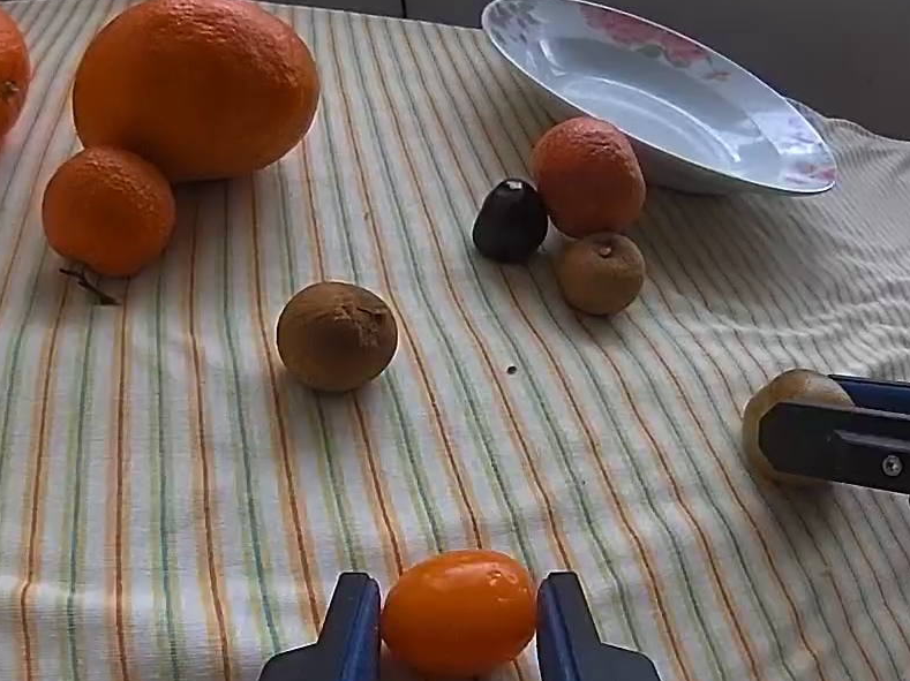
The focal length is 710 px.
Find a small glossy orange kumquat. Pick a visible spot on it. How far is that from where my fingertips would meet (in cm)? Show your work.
Where the fingertips would meet: pixel (458, 596), depth ≈ 13.1 cm
Small glossy orange kumquat: pixel (460, 612), depth ≈ 11.6 cm
Ahead = object depth − fingertip depth = 11.6 − 13.1 = -1.5 cm
Right of the fingertips ≈ 0.0 cm
Down from the fingertips ≈ -0.1 cm
Distance = √(ahead² + right² + down²) = √((-1.5)² + 0.0² + (-0.1)²) = 1.5 cm
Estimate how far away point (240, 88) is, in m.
0.168
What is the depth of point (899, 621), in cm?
16.2
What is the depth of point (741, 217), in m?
0.286
